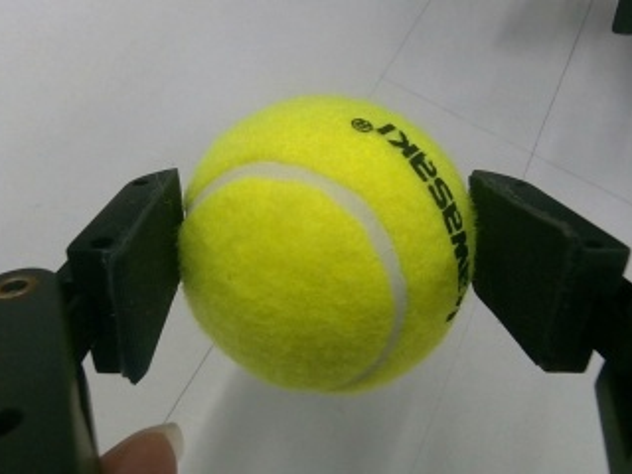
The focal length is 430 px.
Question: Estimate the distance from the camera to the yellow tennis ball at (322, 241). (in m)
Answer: 0.08m

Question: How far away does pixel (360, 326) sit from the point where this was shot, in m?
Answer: 0.09m

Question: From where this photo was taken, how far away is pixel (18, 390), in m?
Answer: 0.05m

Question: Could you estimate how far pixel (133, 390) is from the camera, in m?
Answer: 0.16m

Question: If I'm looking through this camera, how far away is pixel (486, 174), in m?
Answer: 0.11m

